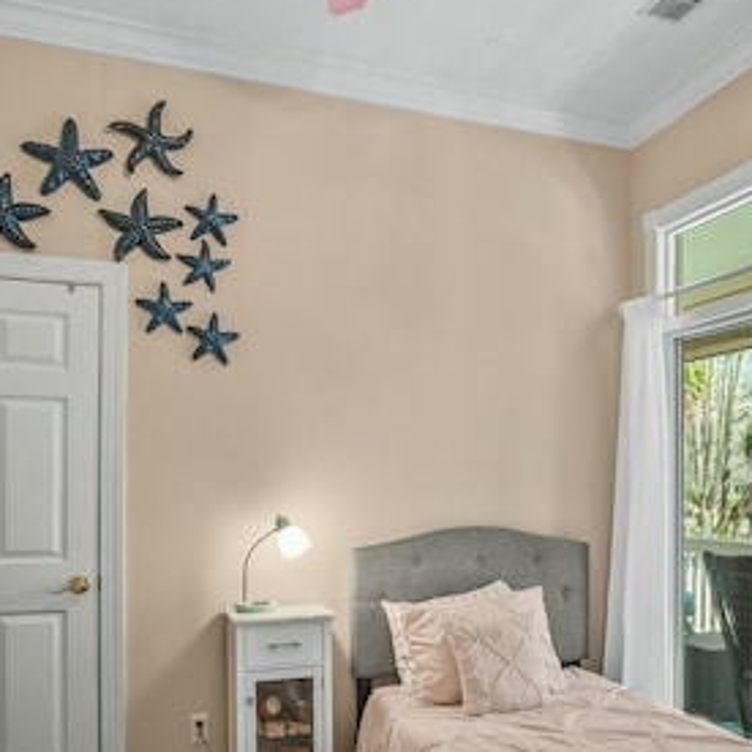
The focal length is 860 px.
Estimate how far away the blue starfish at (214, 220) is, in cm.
342.4
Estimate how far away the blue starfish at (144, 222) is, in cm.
332.2
